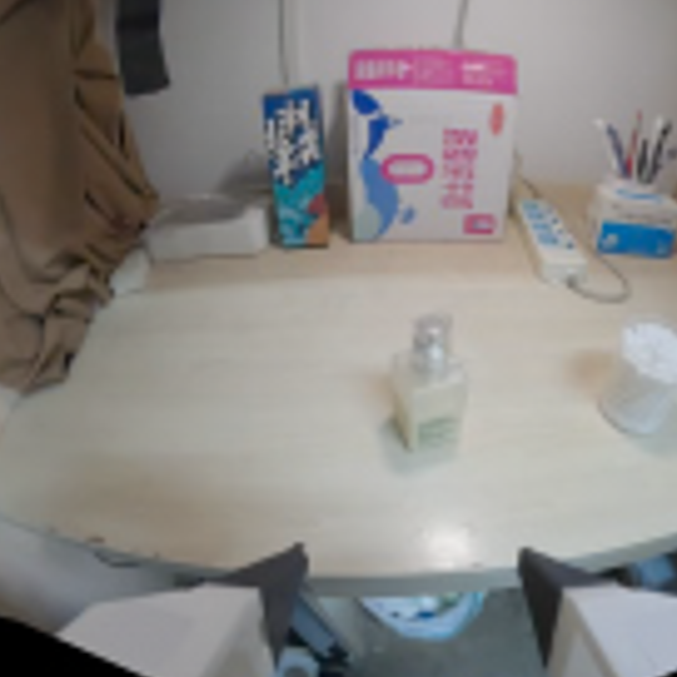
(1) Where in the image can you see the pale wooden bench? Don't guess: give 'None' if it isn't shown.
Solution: (x=221, y=420)
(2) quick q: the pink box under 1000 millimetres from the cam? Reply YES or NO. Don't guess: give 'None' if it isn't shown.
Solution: YES.
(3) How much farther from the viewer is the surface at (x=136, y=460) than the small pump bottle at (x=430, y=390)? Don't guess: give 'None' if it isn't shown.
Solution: Approx. 61 millimetres.
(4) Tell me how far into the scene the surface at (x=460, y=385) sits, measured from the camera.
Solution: Approx. 307 millimetres.
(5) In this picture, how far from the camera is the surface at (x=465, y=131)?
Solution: Approx. 502 millimetres.
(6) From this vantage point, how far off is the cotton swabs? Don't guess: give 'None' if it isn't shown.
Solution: Approx. 281 millimetres.
